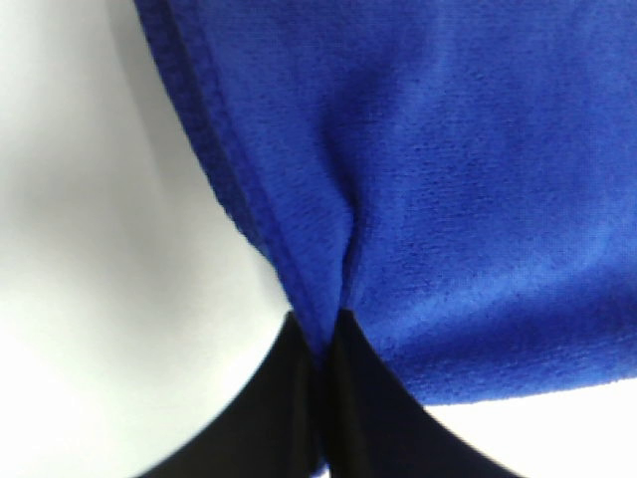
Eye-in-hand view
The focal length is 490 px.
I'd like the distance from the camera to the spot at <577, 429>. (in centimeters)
The camera is 21.6 cm from the spot at <577, 429>.
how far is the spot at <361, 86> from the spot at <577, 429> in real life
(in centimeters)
~18.1 cm
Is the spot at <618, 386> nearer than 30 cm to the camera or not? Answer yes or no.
yes
